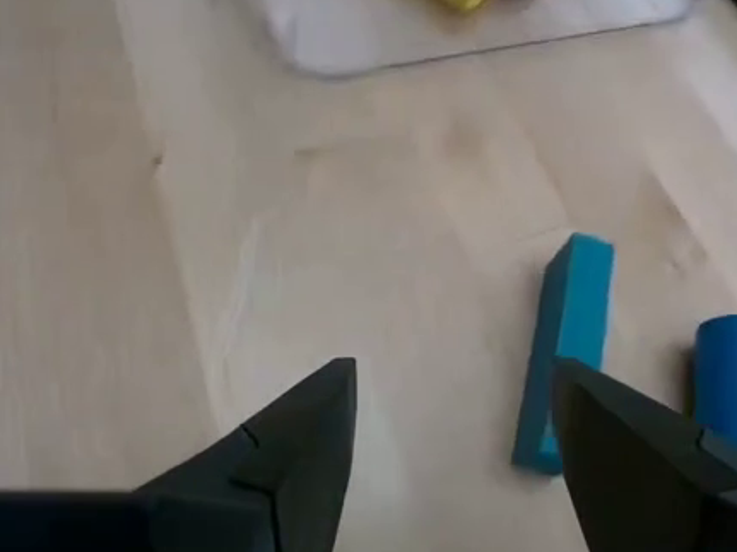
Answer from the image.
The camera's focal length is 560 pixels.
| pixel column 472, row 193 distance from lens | 20cm |
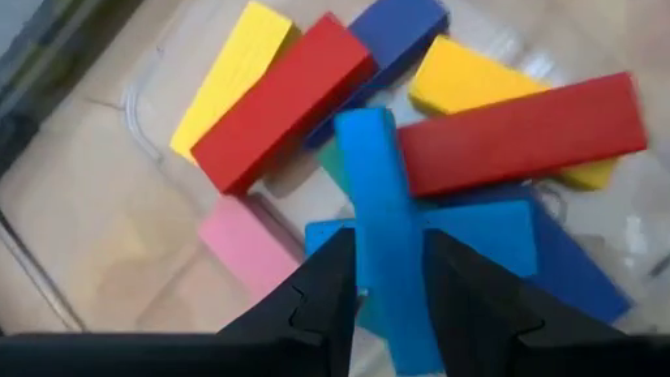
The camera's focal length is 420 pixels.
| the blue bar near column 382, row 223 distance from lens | 12cm |
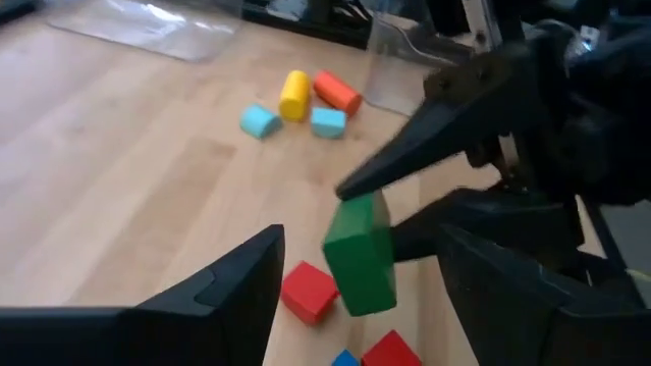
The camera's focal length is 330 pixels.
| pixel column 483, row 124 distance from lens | 12cm |
